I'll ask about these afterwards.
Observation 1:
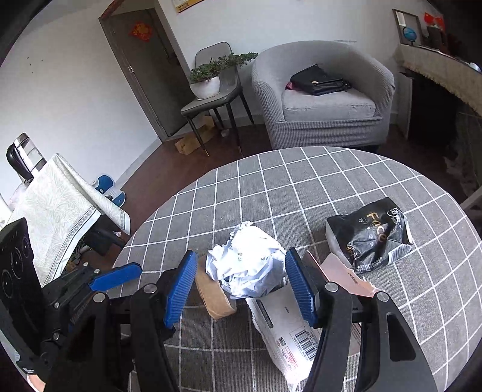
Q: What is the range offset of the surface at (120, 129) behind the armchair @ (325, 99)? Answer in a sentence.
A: The front-to-back separation from the armchair @ (325, 99) back to the surface at (120, 129) is 35 in.
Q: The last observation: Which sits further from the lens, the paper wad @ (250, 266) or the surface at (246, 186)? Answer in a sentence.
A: In terms of distance to the camera, between the surface at (246, 186) and the paper wad @ (250, 266) the larger belongs to the surface at (246, 186).
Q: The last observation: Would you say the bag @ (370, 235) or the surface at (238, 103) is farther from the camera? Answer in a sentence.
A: From the camera's viewpoint, the farther of the bag @ (370, 235) and the surface at (238, 103) is the surface at (238, 103).
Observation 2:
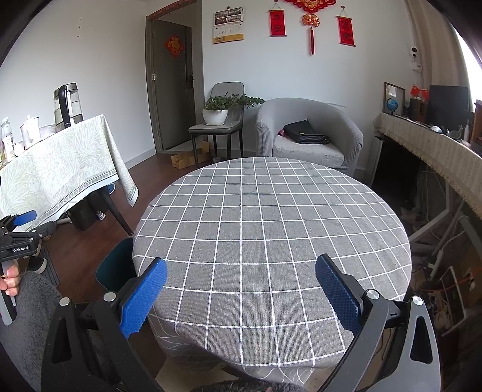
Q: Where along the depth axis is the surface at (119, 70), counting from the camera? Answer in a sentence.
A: Relative to the camera, the surface at (119, 70) sits at a depth of 53 in.
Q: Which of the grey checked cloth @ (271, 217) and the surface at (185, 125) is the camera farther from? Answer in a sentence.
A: In this photo, of the grey checked cloth @ (271, 217) and the surface at (185, 125), the more distant one is the surface at (185, 125).
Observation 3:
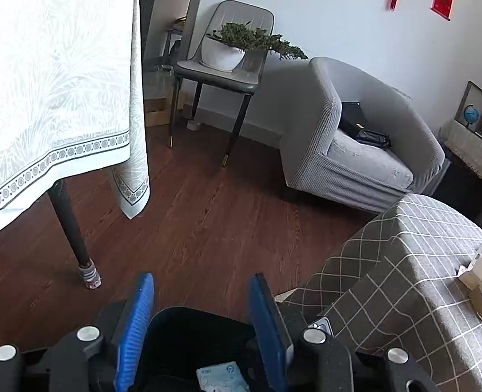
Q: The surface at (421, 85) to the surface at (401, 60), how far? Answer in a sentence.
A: Measured in 3D, the distance from the surface at (421, 85) to the surface at (401, 60) is 8 in.
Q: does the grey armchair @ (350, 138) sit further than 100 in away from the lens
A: No
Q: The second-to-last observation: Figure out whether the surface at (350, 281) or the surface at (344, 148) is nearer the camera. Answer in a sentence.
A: Checking the surface at (344, 148) against the surface at (350, 281), the one with less depth is the surface at (350, 281).
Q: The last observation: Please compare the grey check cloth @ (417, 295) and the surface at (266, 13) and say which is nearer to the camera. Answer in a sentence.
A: Of the two, the grey check cloth @ (417, 295) and the surface at (266, 13), the one nearest the camera is the grey check cloth @ (417, 295).
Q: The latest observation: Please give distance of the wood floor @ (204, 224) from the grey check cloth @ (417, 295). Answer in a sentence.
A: distance from the wood floor @ (204, 224) to the grey check cloth @ (417, 295) is roughly 34 in
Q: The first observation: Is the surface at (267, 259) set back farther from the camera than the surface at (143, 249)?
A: No
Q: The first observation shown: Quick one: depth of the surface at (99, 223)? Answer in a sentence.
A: Along the camera's viewing axis, the surface at (99, 223) is 24 in out.
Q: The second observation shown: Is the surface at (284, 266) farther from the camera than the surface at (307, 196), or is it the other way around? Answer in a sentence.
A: Measured from the camera, the farther of the surface at (284, 266) and the surface at (307, 196) is the surface at (307, 196).
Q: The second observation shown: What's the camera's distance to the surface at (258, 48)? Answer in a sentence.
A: The surface at (258, 48) sits 49 in from the camera.
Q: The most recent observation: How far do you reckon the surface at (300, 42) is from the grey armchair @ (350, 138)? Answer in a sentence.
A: Taking depth into account, the surface at (300, 42) and the grey armchair @ (350, 138) are 27 in apart.
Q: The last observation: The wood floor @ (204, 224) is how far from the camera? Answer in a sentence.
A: The depth of the wood floor @ (204, 224) is 42 in.
